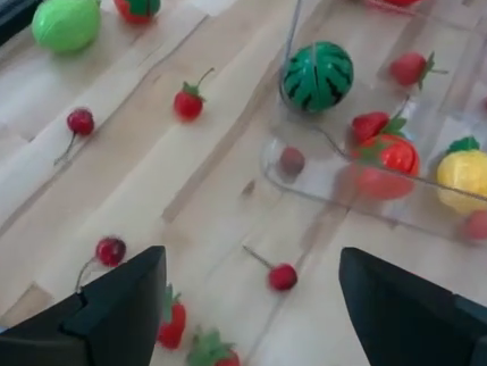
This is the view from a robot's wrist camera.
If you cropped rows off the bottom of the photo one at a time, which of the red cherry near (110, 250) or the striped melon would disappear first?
The red cherry.
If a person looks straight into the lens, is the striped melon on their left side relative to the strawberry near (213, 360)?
Yes.
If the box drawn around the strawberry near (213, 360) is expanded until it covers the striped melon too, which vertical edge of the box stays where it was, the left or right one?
Left.
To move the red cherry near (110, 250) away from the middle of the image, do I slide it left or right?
Left.
